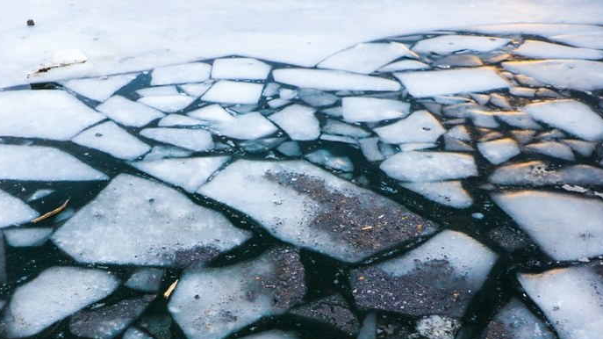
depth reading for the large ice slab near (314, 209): 2.17 meters
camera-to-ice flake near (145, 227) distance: 2.09 meters
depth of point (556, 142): 2.54 meters
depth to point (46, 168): 2.38 meters
